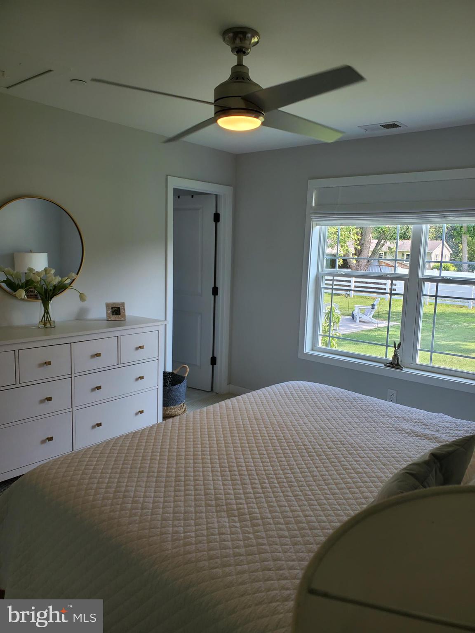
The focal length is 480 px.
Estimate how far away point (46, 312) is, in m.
3.16
